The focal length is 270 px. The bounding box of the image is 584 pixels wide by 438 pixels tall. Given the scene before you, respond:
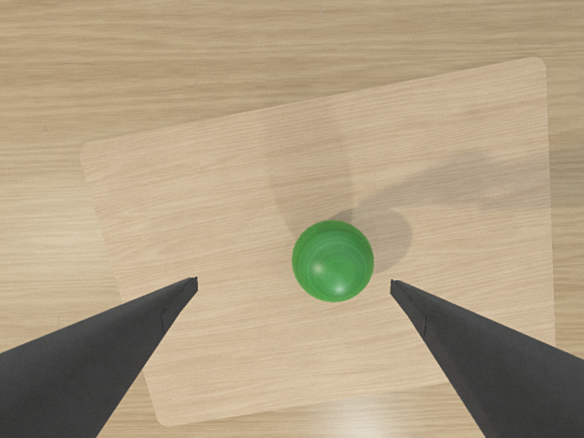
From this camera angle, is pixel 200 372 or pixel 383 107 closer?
pixel 383 107

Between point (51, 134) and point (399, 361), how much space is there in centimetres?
39.2

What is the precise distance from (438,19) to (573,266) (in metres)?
0.261

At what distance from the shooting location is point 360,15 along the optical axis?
0.228 metres

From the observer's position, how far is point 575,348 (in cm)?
27.6

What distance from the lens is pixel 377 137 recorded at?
0.242m

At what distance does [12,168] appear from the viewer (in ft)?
0.817

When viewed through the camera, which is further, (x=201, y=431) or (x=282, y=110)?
(x=201, y=431)

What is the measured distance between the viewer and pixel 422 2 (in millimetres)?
227

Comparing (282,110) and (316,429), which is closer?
(282,110)

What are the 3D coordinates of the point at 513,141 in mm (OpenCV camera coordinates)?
(196, -68, 243)

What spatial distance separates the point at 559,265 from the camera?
0.262 metres

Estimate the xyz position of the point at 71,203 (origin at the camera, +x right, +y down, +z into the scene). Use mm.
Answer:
(-204, -14, 254)

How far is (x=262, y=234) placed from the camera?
256 millimetres

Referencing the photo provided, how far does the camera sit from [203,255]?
260 mm

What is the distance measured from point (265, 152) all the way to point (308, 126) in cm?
4.4

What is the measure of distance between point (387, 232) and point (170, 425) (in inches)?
11.87
